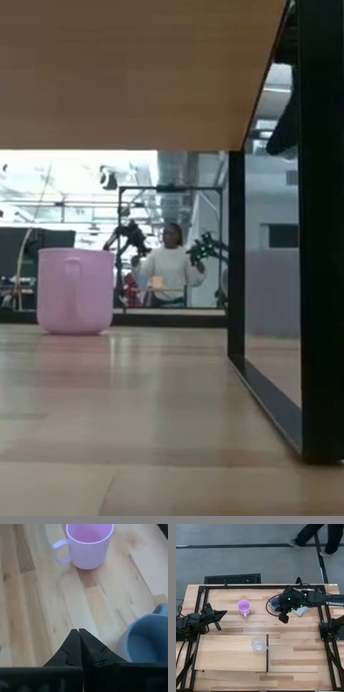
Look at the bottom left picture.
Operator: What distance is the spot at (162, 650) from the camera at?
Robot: about 26.6 cm
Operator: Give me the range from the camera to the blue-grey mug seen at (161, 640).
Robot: about 25.6 cm
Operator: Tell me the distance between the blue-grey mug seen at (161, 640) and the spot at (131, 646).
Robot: about 5.4 cm
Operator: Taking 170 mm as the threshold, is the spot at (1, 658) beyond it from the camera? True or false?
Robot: true
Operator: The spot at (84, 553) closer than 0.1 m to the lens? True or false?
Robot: false
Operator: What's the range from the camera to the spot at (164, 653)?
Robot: about 26.0 cm
